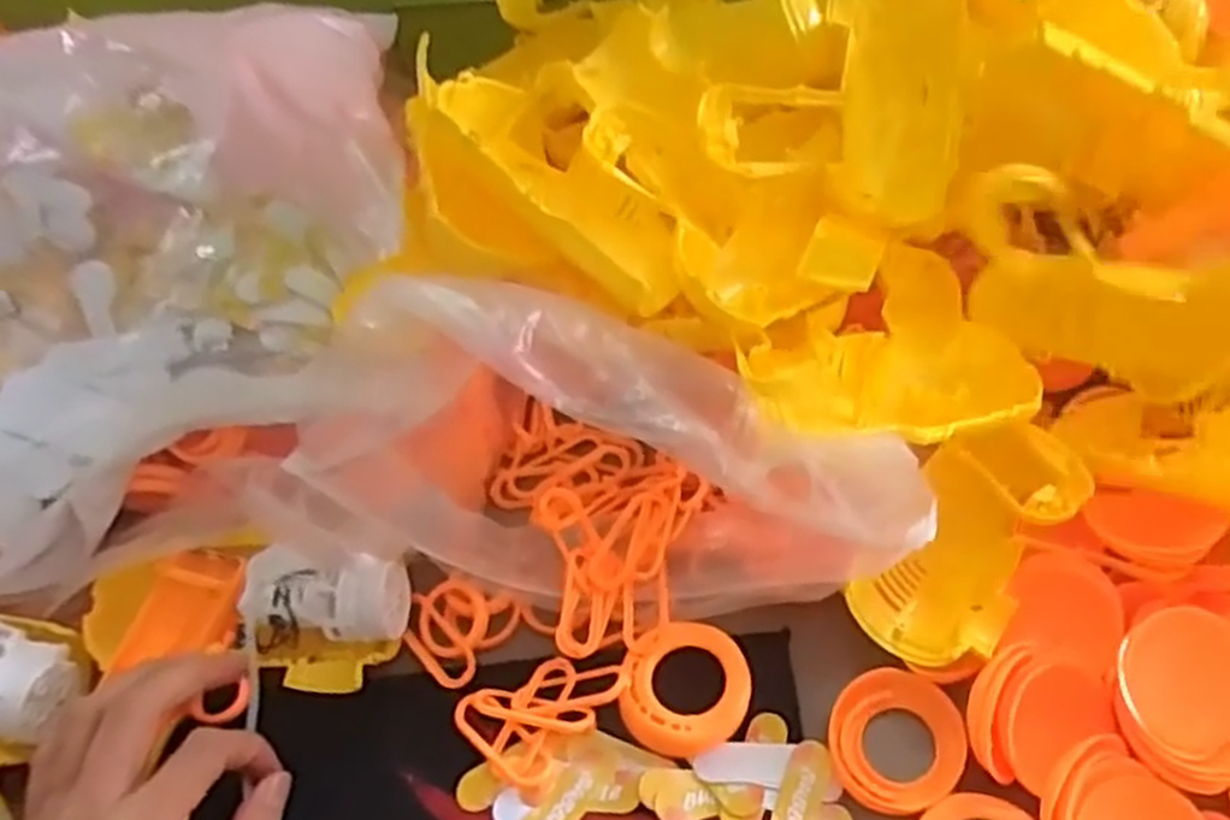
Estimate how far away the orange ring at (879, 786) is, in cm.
40.2
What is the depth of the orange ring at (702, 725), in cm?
41.2
